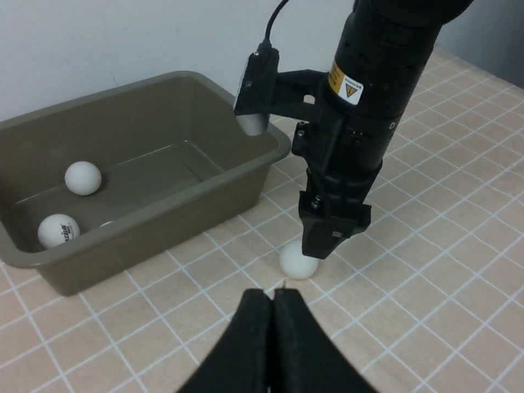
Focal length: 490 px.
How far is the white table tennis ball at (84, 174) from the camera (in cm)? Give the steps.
Physical size ≈ 4.0 cm
Edges: (75, 193), (90, 163)
Size in pixels = sqrt((90 - 75)^2 + (193 - 163)^2) = 34 px
Depth = focal length * physical size / size in pixels = 490 * 4.0 / 34 = 57.6 cm
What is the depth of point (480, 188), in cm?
65.6
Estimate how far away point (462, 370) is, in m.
0.445
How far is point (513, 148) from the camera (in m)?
0.736
